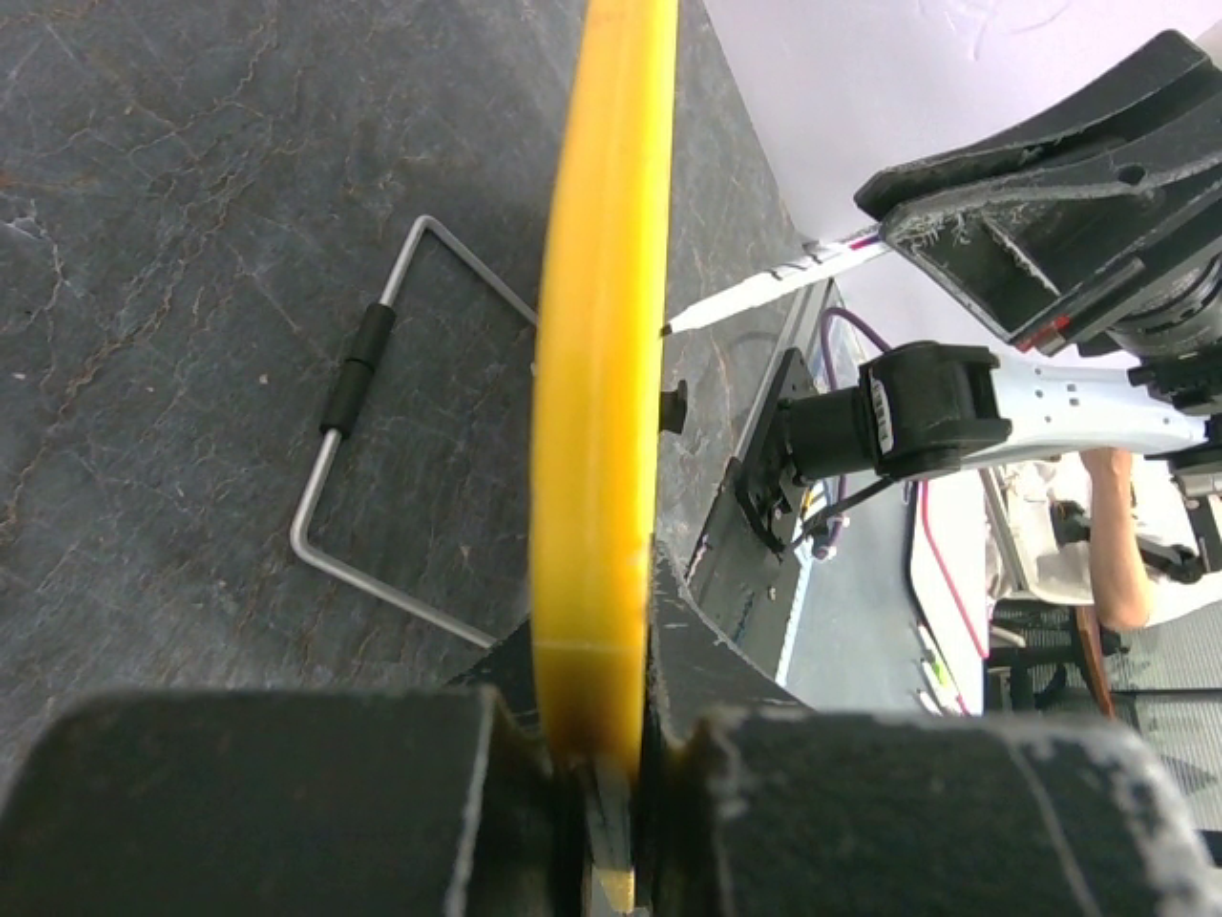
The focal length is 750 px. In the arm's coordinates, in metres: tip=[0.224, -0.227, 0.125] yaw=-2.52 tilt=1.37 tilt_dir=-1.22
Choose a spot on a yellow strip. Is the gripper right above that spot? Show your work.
Yellow strip: pixel (604, 266)
Spot straight below the gripper: (277, 620)
Gap right in the image ≈ -0.073 m (measured parallel to the ground, though from here the point appears right of the landing spot)
Gap up in the image ≈ 0.003 m
Image right, in the arm's axes = (cos(yaw), sin(yaw)) = (cos(-2.52), sin(-2.52)) = (-0.813, -0.582)
Image up, in the arm's axes = (-sin(yaw), cos(yaw)) = (0.582, -0.813)
Move = gap right · image right + gap up · image up = -0.073 · (-0.813, -0.582) + 0.003 · (0.582, -0.813) = (0.061, 0.040) m
New position = tip + move = (0.224, -0.227) + (0.061, 0.040) = (0.285, -0.187) m
Distance to move = √(0.061² + 0.040²) = 0.073 m
Lined up (within 0.02 m)? 0.073 ≥ 0.02, so no
